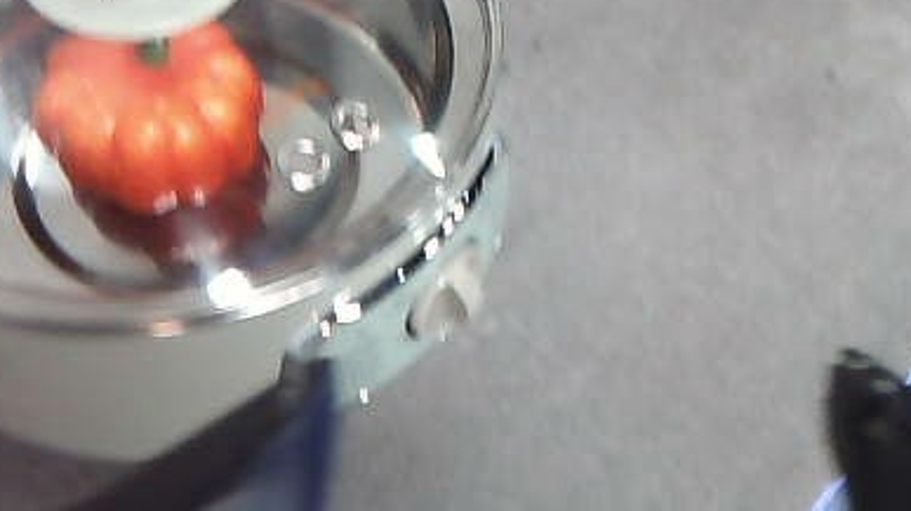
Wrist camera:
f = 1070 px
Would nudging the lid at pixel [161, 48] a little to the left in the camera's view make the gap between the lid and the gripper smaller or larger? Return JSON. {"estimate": "larger"}
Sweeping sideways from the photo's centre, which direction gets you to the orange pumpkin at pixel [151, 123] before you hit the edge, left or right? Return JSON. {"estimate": "left"}
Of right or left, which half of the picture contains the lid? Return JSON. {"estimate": "left"}
